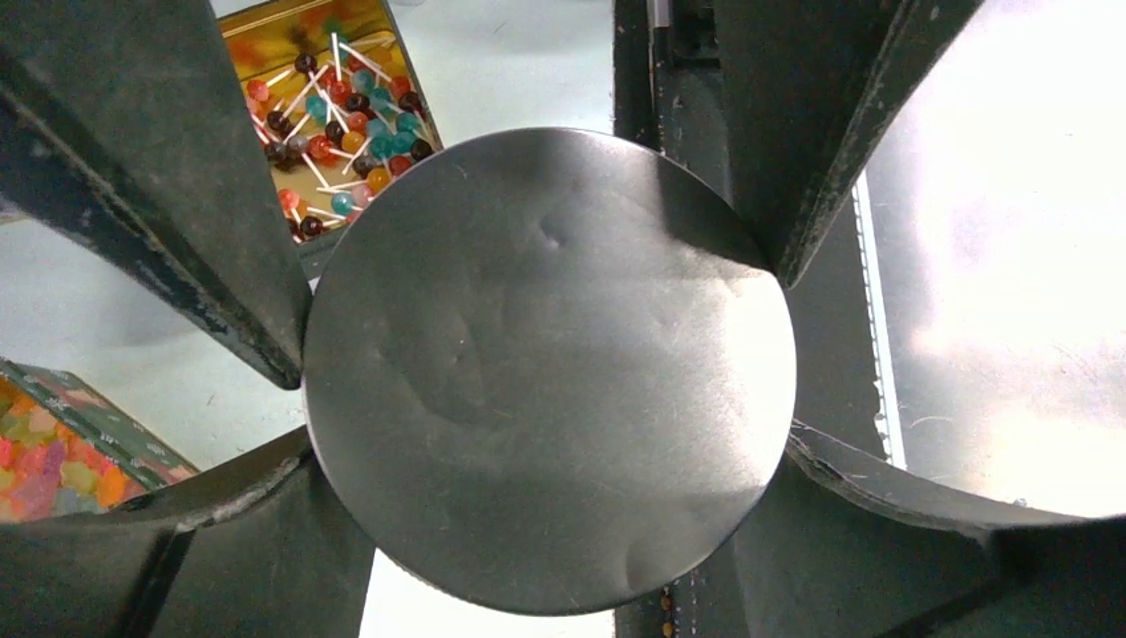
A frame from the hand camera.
What's the range from the camera to the round silver metal disc? Answer: 9.5 centimeters
Could you tell me whether the round silver metal disc would fit into a gap 20 centimeters wide? Answer: Yes
